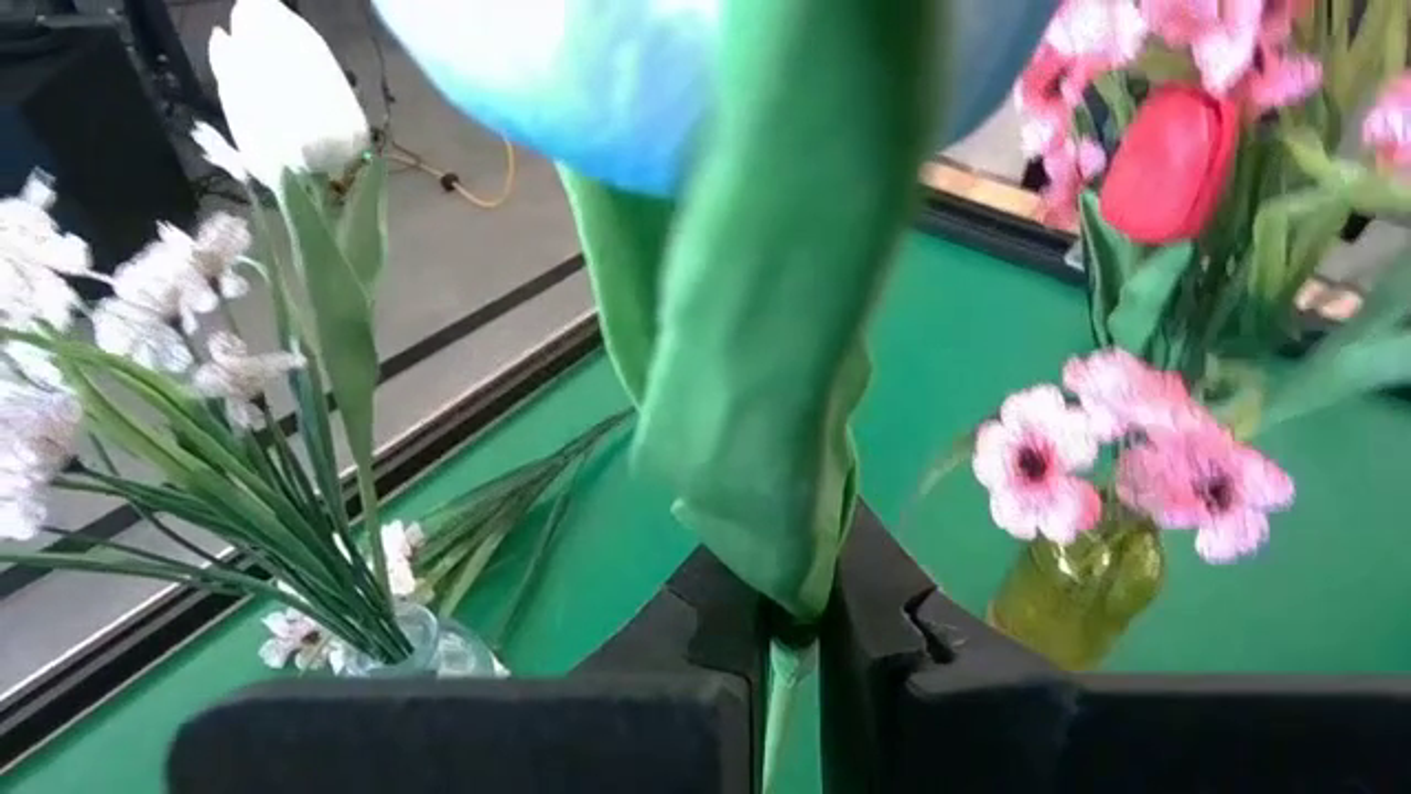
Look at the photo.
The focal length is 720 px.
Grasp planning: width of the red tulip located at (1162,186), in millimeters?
about 29 millimeters

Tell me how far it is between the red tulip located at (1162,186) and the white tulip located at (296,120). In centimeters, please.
about 24.4 centimeters

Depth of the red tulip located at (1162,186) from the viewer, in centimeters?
about 19.9 centimeters

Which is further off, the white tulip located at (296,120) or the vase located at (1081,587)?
the vase

